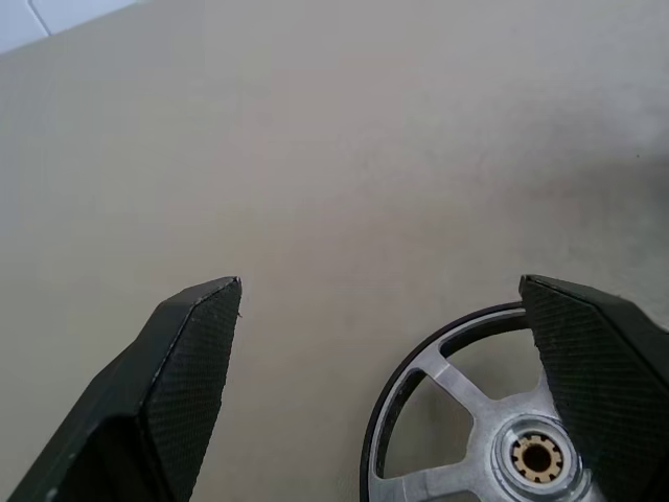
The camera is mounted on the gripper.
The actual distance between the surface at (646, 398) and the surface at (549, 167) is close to six inches.
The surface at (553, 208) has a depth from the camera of six inches.
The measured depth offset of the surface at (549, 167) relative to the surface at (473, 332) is two inches.
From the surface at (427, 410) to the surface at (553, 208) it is four inches.
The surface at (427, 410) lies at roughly five inches from the camera.
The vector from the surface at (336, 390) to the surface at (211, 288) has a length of two inches.
